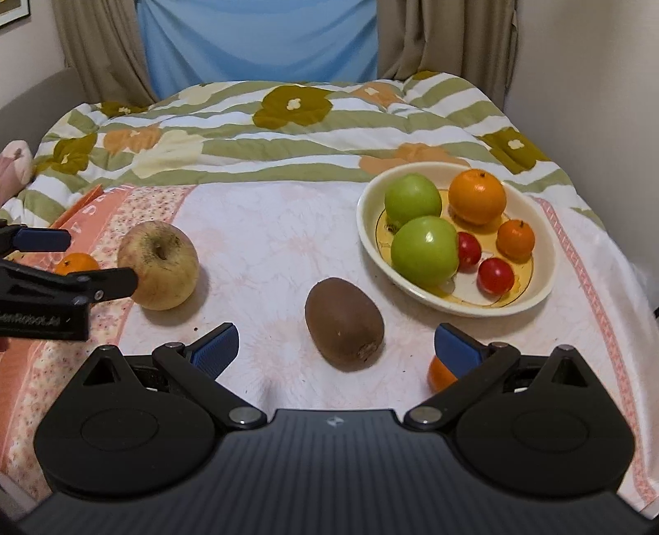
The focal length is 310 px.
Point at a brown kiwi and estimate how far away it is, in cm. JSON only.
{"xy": [344, 323], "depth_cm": 19.6}
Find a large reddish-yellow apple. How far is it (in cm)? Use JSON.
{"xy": [158, 264], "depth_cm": 20.2}
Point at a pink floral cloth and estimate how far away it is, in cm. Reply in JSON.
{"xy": [267, 231], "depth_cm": 30.1}
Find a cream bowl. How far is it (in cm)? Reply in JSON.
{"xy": [539, 288], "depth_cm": 21.5}
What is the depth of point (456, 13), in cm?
86.3
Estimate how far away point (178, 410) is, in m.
0.053
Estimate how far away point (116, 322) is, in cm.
22.7
